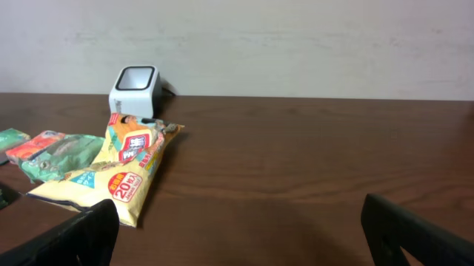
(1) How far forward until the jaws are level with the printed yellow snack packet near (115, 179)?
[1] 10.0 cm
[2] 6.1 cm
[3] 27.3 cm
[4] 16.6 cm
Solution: 4
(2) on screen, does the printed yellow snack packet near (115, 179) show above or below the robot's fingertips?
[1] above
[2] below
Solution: 1
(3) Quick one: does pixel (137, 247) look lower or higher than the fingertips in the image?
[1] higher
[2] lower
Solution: 2
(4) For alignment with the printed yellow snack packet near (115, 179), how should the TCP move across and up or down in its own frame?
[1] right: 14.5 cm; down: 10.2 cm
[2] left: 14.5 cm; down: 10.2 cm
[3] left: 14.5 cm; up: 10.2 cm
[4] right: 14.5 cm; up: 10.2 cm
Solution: 2
